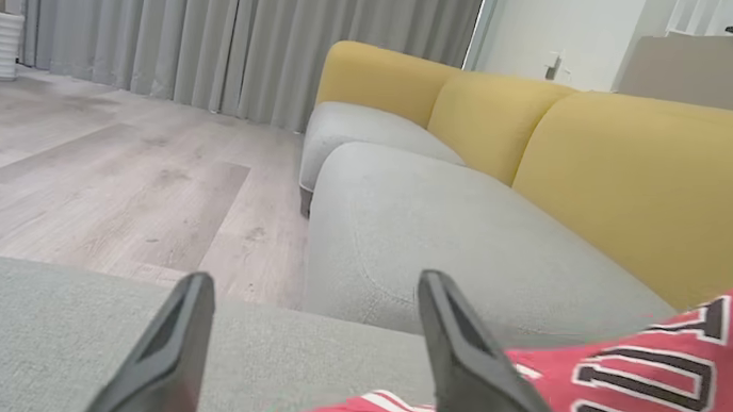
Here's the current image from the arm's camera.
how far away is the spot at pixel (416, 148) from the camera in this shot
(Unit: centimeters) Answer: 186.6 cm
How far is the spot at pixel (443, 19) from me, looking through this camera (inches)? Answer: 143.1 in
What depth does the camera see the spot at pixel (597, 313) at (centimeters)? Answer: 71.2 cm
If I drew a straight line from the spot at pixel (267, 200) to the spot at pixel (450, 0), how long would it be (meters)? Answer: 2.294 m
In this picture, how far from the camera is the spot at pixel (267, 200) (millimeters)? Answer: 1982 mm
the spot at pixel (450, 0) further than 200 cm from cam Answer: Yep
